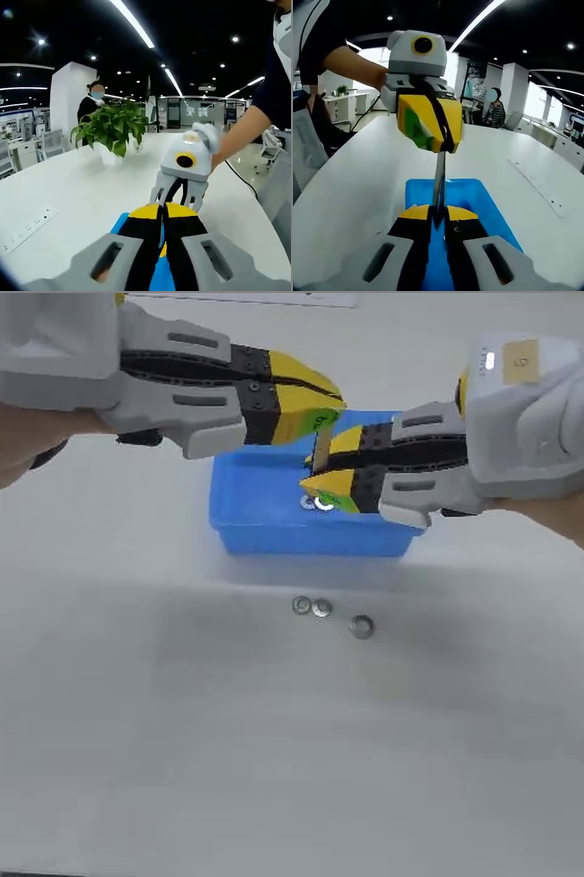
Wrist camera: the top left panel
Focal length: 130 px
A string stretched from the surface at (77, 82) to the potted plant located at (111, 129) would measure 3091mm.
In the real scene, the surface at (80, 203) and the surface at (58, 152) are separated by 2359mm, point to point.
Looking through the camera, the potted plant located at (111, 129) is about 552mm away.
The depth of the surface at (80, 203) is 333mm.
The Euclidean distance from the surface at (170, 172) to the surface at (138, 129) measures 426mm.
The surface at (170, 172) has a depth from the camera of 193mm.
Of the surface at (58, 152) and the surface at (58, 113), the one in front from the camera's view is the surface at (58, 152).
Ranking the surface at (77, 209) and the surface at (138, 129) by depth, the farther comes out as the surface at (138, 129).
